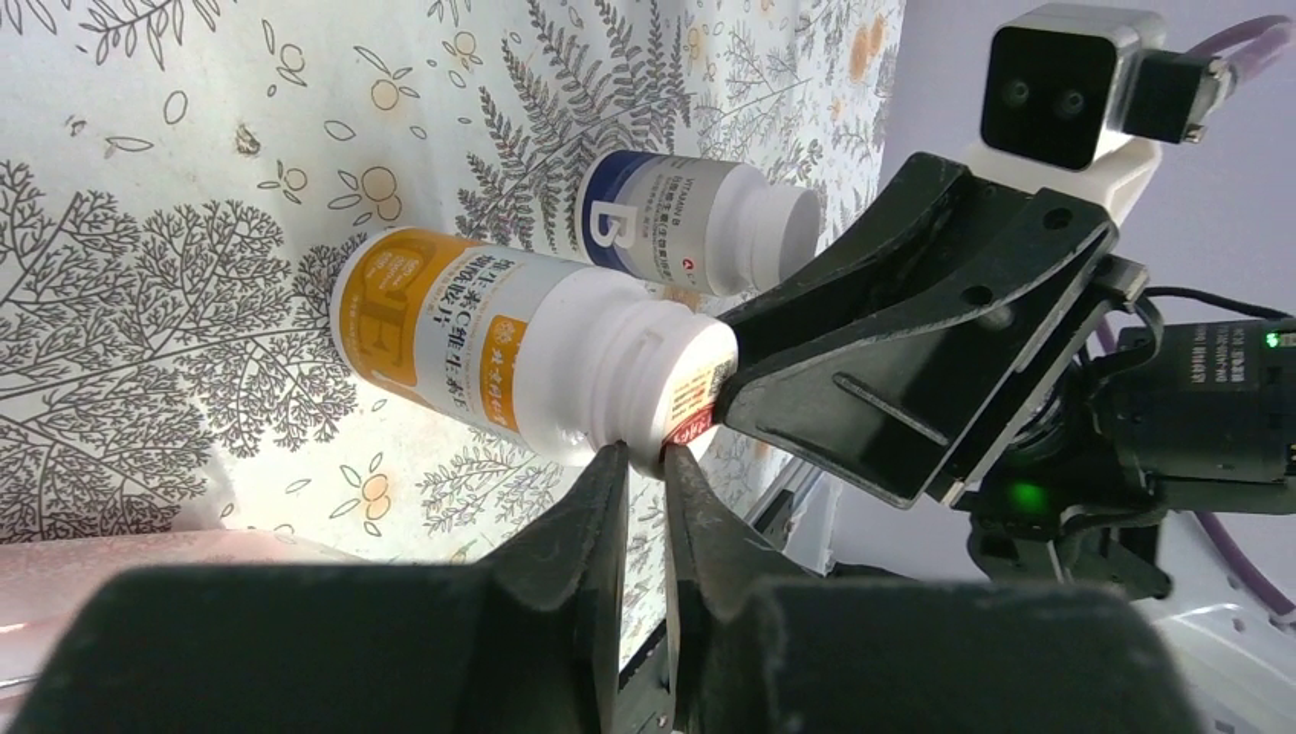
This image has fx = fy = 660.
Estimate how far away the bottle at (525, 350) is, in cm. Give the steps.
Real span ≈ 4.4 cm
Edges: (497, 431), (558, 260)
Apparent span = √((558 - 497)² + (431 - 260)²) = 182 px
Distance = focal length × real span / apparent span = 660 × 4.4 / 182 = 16.0 cm
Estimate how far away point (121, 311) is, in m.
0.142
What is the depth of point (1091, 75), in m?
0.193
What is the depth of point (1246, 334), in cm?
22.1
